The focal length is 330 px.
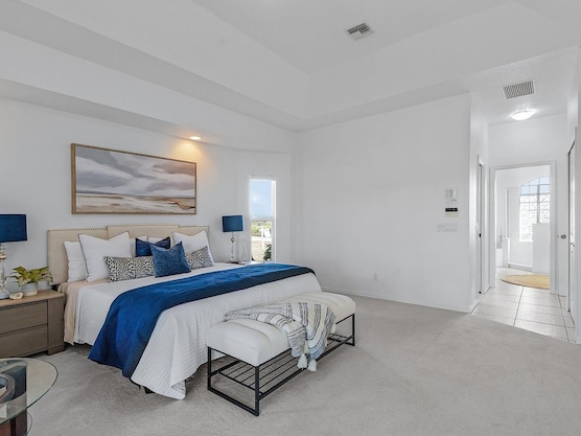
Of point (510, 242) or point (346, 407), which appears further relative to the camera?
point (510, 242)

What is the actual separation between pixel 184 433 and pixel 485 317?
3821mm

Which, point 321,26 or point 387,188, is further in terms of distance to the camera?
point 387,188

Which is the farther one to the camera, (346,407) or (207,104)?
(207,104)

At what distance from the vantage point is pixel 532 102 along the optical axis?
4591mm

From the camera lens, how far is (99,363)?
280 centimetres

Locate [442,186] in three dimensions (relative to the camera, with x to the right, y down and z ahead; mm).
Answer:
(2141, -441, 4510)

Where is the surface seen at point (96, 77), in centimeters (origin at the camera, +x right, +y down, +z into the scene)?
(-200, -145, 349)

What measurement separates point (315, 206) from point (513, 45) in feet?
11.9

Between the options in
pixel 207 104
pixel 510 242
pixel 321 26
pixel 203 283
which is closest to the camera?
pixel 203 283

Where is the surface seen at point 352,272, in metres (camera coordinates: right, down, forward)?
(1.05, 0.91, 5.47)

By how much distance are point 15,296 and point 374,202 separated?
4.52 m

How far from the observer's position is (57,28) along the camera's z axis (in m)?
2.84

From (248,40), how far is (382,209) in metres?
3.03

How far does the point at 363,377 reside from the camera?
2598mm

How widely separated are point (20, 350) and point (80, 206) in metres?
1.59

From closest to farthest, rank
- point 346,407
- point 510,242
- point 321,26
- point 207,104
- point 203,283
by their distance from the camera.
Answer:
point 346,407 < point 203,283 < point 321,26 < point 207,104 < point 510,242

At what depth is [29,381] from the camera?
1.67 m

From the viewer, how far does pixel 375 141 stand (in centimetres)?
516

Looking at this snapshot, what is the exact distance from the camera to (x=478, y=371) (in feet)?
8.73

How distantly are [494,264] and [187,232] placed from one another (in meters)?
5.61

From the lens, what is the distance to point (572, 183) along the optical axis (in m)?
4.12

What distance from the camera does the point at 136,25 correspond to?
3056 millimetres
